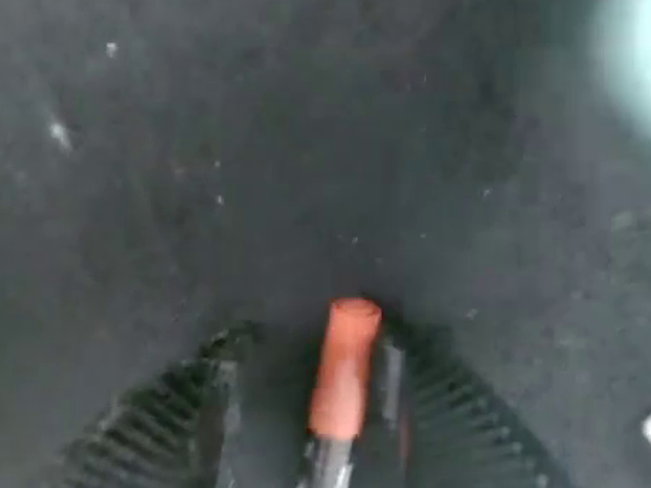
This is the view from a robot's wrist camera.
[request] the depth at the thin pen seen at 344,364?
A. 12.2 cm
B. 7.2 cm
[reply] A
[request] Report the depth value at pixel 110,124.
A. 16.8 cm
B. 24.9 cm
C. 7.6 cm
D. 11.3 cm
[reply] D
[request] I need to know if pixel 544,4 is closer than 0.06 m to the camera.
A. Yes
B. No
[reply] B
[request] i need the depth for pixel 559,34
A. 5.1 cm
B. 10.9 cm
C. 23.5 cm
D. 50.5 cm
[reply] B
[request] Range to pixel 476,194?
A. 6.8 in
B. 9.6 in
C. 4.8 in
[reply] C
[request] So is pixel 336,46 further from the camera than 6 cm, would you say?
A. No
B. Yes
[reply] B
